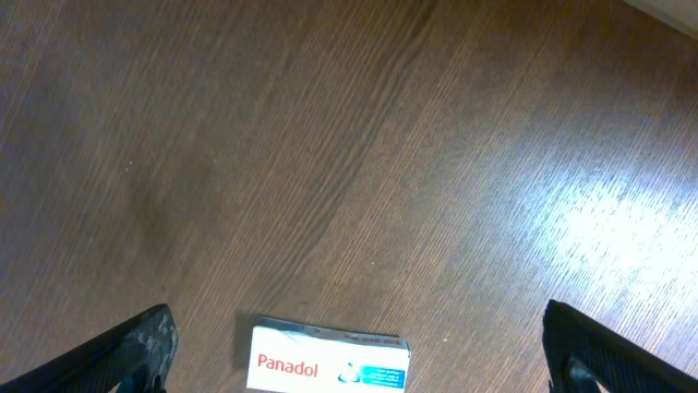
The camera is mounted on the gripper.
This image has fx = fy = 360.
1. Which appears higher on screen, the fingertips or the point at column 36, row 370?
The fingertips.
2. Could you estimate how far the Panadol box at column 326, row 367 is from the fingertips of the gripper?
19.6 centimeters.
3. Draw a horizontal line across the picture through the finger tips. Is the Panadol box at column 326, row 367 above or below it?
Below.
